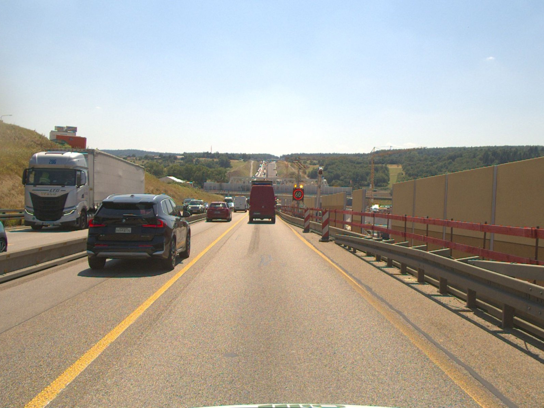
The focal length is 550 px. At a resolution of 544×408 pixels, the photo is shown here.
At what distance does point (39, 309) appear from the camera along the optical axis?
7.65 metres

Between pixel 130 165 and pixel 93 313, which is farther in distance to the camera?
pixel 130 165

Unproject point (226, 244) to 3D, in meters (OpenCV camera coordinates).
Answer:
(-1.62, 1.36, 19.38)

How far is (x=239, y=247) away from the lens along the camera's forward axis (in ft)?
59.7

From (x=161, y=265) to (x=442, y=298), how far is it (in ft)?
18.6

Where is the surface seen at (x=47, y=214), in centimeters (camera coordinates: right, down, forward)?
(-1099, 47, 2684)

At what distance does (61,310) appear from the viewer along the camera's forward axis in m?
7.66

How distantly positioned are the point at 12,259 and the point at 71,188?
17217mm

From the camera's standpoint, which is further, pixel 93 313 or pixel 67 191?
pixel 67 191

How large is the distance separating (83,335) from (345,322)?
317 centimetres

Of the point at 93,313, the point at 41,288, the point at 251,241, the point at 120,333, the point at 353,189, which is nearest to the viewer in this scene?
the point at 120,333

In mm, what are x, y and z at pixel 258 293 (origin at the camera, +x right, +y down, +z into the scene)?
(-225, 1415, 9073)

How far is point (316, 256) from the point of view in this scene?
15.4 meters

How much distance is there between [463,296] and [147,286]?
5.46m

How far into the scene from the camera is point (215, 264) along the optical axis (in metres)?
13.2

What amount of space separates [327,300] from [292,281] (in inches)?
77.9

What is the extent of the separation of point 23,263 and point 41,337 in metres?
5.37

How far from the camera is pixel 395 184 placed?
33519mm

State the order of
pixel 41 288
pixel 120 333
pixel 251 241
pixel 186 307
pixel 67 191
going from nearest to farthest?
pixel 120 333
pixel 186 307
pixel 41 288
pixel 251 241
pixel 67 191

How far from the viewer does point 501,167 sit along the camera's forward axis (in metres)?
18.7

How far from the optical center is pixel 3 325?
6.71 metres

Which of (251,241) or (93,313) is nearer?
(93,313)

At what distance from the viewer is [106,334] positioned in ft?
20.7
